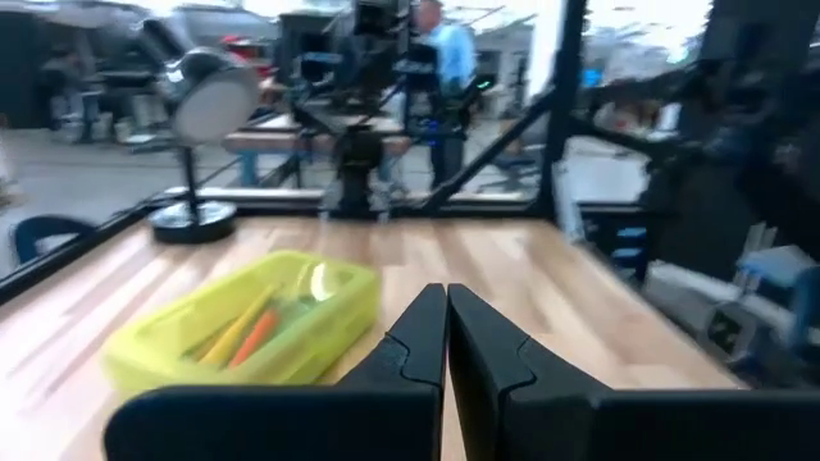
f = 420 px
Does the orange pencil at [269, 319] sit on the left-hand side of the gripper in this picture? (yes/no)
Yes
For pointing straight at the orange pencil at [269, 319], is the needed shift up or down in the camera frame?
Down
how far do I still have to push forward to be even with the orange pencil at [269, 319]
26.6 cm
